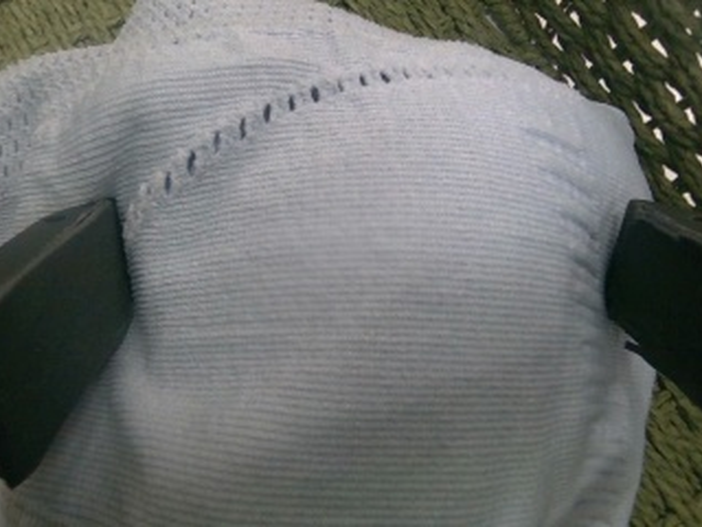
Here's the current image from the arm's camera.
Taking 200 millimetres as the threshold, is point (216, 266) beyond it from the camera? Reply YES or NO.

NO

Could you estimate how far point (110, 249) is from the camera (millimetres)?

75 millimetres

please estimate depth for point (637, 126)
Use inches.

5.6 inches

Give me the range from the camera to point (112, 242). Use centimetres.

7.6 centimetres

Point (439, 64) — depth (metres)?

0.082 metres

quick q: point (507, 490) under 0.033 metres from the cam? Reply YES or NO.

NO

